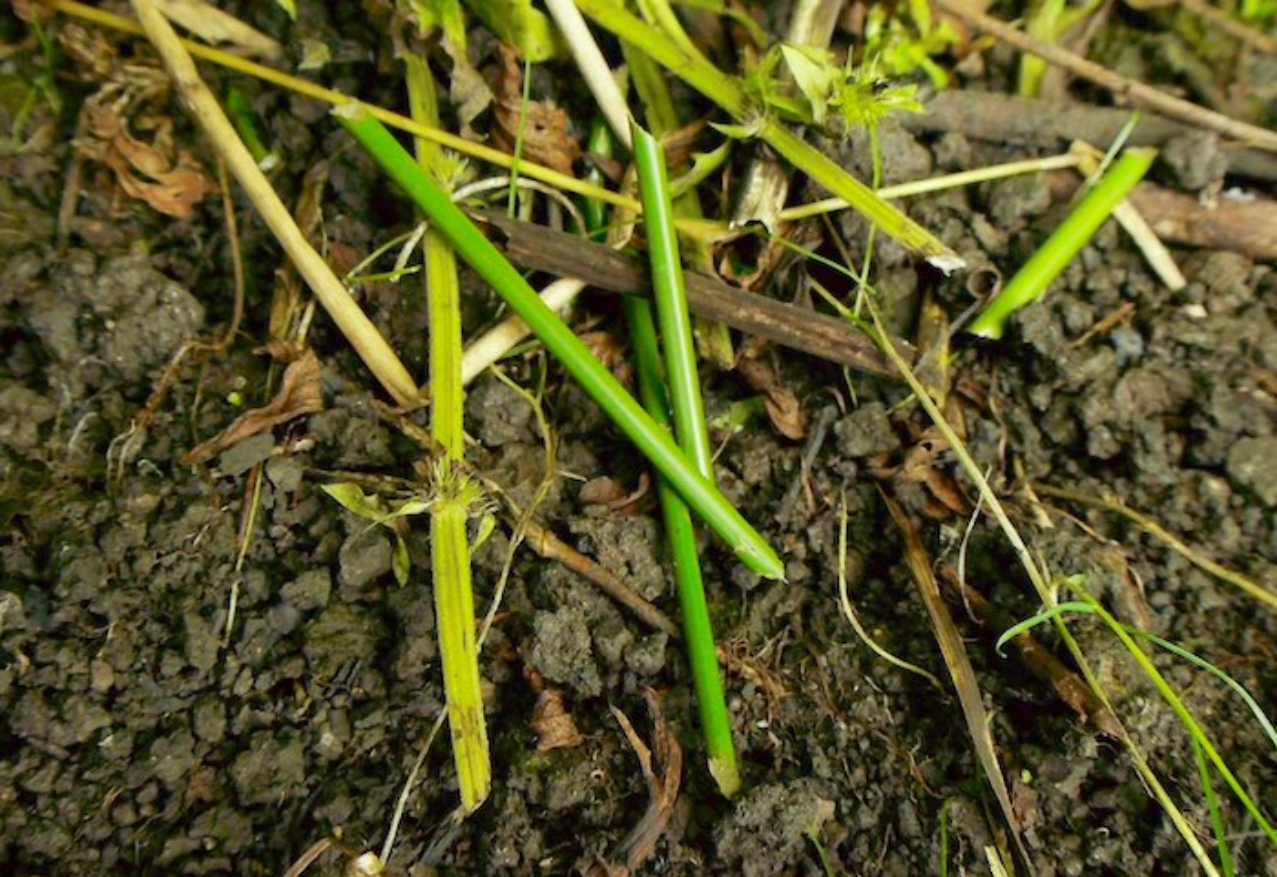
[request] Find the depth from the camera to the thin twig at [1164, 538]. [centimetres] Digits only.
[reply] 21.3
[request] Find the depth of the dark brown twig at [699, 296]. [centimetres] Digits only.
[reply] 22.4
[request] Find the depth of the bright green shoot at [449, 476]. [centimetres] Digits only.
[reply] 20.5
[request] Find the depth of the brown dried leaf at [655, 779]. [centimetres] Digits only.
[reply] 19.7
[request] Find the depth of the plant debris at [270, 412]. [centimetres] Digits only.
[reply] 21.8
